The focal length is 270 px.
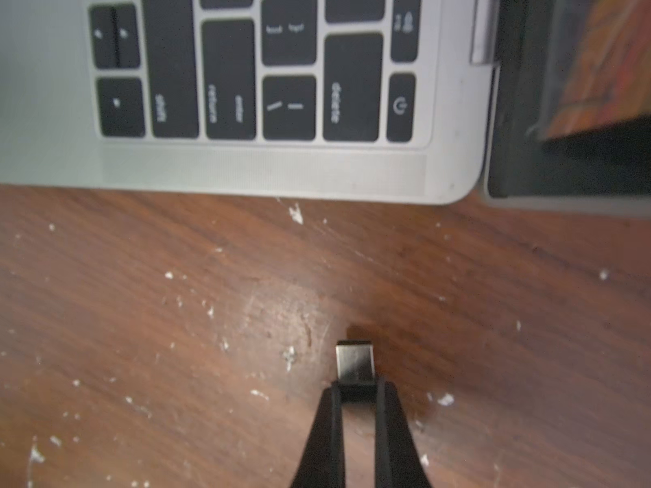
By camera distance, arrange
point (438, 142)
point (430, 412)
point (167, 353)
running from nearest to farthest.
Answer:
point (438, 142)
point (430, 412)
point (167, 353)

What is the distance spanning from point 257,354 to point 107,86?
97 millimetres

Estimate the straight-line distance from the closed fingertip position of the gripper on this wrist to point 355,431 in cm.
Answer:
1.6

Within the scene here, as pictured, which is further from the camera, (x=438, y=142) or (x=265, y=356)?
(x=265, y=356)

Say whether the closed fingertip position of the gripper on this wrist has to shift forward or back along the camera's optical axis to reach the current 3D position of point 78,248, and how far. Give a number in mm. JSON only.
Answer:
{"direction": "forward", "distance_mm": 23}

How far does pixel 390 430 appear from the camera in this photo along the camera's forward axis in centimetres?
6.8

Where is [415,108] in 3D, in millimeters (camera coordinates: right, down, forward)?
(25, -34, 73)

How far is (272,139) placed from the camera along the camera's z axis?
84 millimetres

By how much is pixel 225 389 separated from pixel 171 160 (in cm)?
8.3

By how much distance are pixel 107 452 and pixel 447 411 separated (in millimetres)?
151

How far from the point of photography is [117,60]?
0.091 meters

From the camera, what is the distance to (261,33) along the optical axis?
8.0cm

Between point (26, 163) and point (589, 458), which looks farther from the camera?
point (26, 163)

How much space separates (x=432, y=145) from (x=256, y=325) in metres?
0.084

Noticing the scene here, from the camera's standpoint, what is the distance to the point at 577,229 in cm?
7.6

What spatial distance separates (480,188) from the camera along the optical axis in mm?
79

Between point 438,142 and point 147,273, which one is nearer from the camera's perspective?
point 438,142

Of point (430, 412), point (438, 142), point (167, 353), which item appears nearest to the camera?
point (438, 142)

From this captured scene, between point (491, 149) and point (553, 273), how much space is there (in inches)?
1.68

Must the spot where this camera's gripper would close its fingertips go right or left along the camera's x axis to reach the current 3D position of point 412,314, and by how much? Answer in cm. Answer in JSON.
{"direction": "right", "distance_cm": 2.1}

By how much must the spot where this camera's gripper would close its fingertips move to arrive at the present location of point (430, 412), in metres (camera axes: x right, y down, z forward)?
(0.029, 0.005, 0.001)

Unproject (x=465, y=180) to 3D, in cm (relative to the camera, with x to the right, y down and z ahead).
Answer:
(3.9, -1.6, 7.2)

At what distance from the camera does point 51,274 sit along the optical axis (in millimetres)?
123

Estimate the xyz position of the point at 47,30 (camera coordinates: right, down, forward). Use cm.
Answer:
(-8.7, -6.3, 9.6)

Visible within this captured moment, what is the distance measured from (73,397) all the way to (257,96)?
0.483ft

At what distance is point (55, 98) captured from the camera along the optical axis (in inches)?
3.89

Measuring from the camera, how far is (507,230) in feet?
0.264
